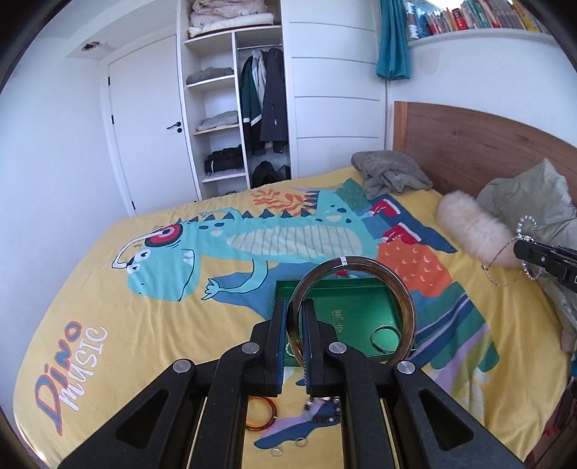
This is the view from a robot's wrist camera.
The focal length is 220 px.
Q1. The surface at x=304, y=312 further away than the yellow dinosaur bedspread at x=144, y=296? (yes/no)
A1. no

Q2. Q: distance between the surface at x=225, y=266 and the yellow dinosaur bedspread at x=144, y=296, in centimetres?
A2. Just about 28.0 cm.

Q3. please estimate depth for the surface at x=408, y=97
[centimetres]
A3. It's roughly 105.8 cm from the lens.

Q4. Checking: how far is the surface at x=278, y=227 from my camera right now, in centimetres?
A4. The depth is 81.3 cm.

